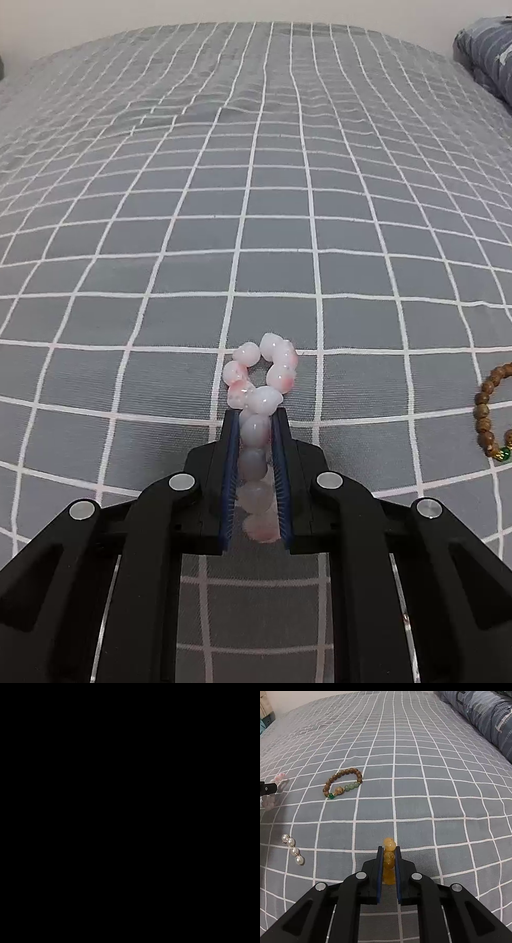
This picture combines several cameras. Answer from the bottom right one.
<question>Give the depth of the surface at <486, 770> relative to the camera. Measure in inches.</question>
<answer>It's 8.3 inches away.</answer>
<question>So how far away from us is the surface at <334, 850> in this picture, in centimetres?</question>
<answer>Around 14.2 centimetres.</answer>
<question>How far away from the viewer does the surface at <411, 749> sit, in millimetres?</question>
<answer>Its depth is about 247 millimetres.</answer>
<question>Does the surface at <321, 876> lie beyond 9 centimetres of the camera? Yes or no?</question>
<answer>yes</answer>
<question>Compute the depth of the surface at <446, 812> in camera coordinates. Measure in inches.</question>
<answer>About 6.5 inches.</answer>
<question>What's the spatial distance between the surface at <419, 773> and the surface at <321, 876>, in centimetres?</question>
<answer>I get 20.6 centimetres.</answer>
